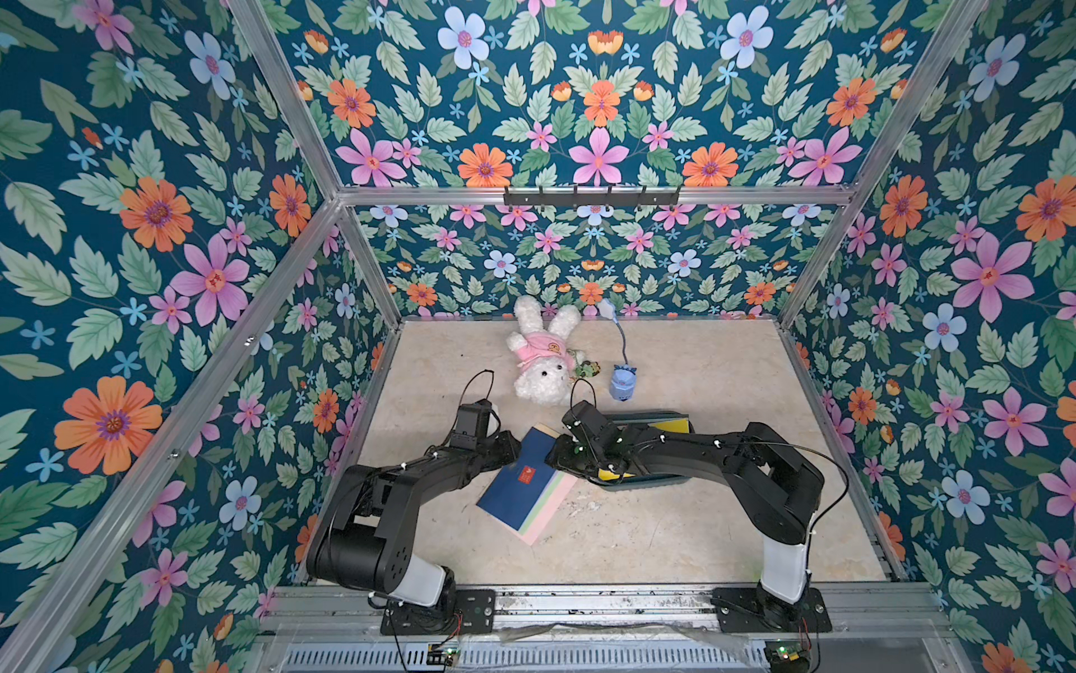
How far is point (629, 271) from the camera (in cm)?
113.9
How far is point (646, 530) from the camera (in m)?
0.852
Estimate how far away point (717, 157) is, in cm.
89.7
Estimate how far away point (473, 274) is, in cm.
114.7
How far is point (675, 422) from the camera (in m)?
0.928
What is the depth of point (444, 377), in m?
1.100
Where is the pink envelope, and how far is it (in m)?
(566, 482), 0.910 m
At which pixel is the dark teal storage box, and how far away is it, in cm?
(643, 421), 92.3 cm
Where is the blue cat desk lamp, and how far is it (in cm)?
(623, 379), 98.6 cm
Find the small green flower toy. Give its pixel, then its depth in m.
(590, 369), 1.085 m
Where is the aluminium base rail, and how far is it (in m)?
(303, 630), 0.743 m
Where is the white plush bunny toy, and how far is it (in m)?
(545, 363), 0.990 m
